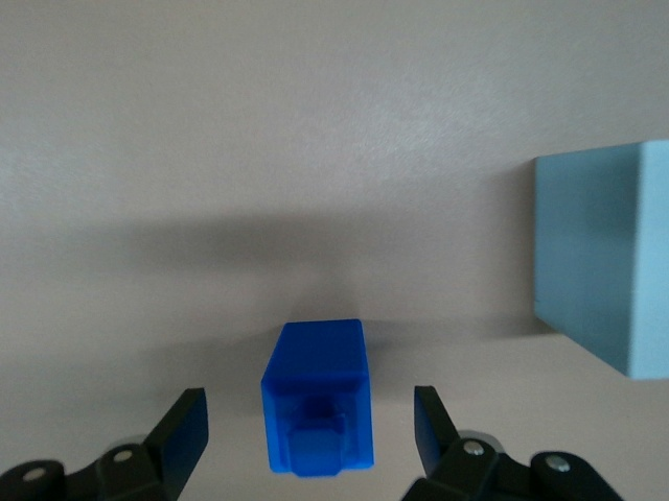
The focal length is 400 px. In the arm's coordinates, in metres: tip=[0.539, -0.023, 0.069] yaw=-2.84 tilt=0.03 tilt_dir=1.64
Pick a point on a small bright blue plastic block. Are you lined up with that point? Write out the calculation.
Small bright blue plastic block: at (319, 397)
Where the gripper would land: (315, 375)
Gap right in the picture ≈ 0.002 m
Gap up in the picture ≈ -0.008 m
Picture right, in the arm's axes = (cos(yaw), sin(yaw)) = (cos(-2.84), sin(-2.84)) = (-0.955, -0.297)
Picture up, in the arm's axes = (-sin(yaw), cos(yaw)) = (0.297, -0.955)
Move = gap right * picture right + gap up * picture up = 0.002 * (-0.955, -0.297) + (-0.008) * (0.297, -0.955) = (-0.004, 0.007) m
New position = tip + move = (0.539, -0.023) + (-0.004, 0.007) = (0.535, -0.016) m
Length of the move = sqrt((-0.004)^2 + 0.007^2) = 0.008 m
Lined up (within 0.02 m)? 0.008 < 0.02, so yes
